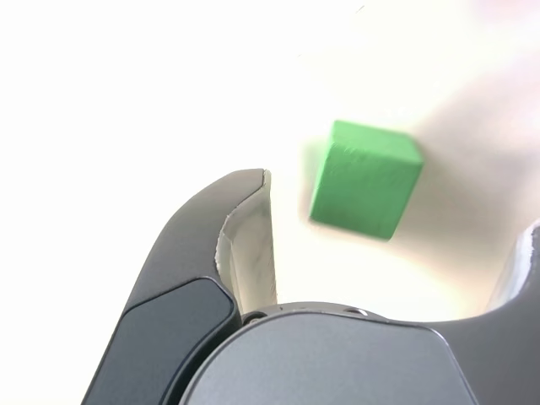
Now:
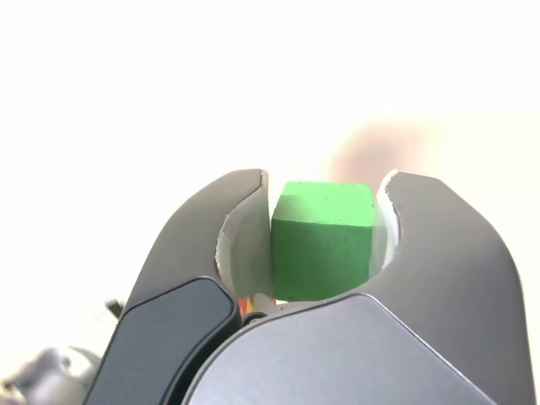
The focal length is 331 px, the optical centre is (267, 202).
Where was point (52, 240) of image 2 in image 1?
[95, 358]
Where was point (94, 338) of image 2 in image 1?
out of view
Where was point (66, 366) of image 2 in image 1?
out of view
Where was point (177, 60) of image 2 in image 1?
[155, 195]
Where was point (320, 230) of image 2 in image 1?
moved
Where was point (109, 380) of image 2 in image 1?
on the gripper
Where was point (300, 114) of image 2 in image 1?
[301, 229]
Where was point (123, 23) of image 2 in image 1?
[94, 170]
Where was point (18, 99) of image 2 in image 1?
[29, 247]
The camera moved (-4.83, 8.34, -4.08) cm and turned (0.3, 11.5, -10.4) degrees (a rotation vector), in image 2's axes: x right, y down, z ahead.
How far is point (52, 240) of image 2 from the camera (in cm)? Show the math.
Match in image 1: (95, 358)
Lens distortion: small
With the camera's turn undone = (95, 358) rotated by (-0.3, -11.5, 10.4) degrees = (-32, 338)
Parallax in y = 338 - 240 = 98 px
Pixels from centre = 338 - 202 = 136 px
Depth = (focal length * move down - pixels from centre * move ahead) / parallax = (331 * 8.34 - 136 * (-4.08)) / 98 = (2760.54 - (-554.88)) / 98 = 3315.42 / 98 = 33.8 cm
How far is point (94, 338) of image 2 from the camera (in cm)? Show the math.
Match in image 1: out of view, so can't triangulate
Depth: about 39.0 cm
